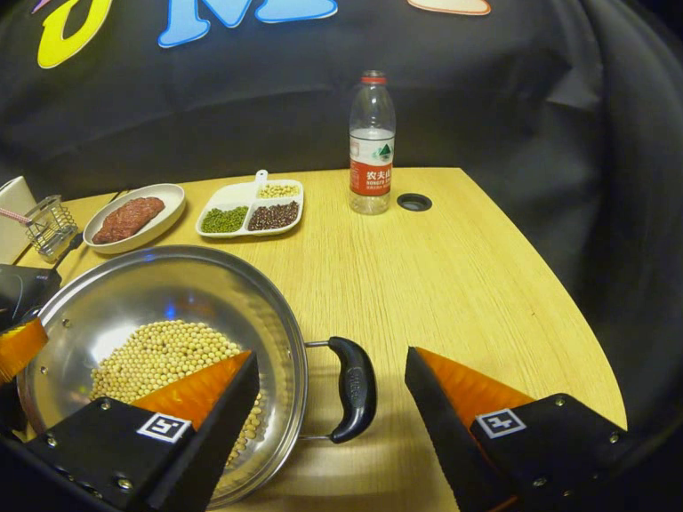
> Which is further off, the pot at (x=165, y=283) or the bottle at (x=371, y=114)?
bottle
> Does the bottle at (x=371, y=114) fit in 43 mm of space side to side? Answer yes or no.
no
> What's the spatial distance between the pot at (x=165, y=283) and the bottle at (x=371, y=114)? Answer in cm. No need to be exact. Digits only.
32
